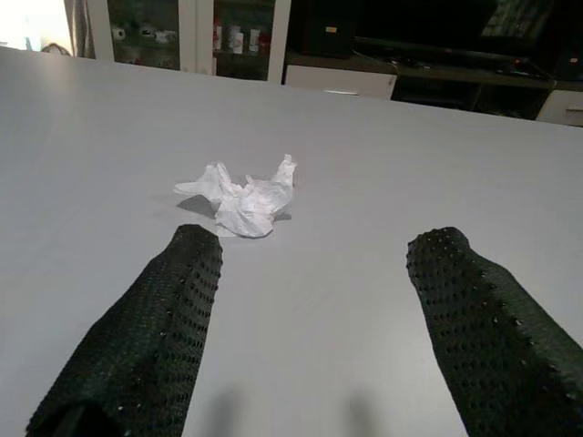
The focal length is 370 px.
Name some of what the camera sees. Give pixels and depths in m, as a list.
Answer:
- tissue (240,198): 0.291 m

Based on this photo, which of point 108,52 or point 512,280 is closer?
point 512,280

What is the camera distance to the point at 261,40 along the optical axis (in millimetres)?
1332

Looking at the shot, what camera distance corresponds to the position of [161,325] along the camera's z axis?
62 mm

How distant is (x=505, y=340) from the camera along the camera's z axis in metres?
0.064

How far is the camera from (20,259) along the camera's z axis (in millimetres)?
235

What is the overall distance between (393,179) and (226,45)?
3.713ft

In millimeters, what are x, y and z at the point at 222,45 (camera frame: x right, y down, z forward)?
(-243, -604, 1319)

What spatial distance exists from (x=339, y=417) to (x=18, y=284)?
0.197m

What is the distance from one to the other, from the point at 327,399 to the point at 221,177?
19.0 centimetres

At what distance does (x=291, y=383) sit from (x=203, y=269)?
13.0 cm

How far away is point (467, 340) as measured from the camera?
0.244 feet

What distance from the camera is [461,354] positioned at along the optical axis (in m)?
0.076

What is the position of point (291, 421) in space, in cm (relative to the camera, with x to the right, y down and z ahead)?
(0.0, 9.6, 17.1)

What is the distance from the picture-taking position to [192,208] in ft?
1.017

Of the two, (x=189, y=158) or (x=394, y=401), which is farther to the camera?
(x=189, y=158)

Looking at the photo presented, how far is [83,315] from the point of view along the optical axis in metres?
0.206

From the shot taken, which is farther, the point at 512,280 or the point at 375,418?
the point at 375,418
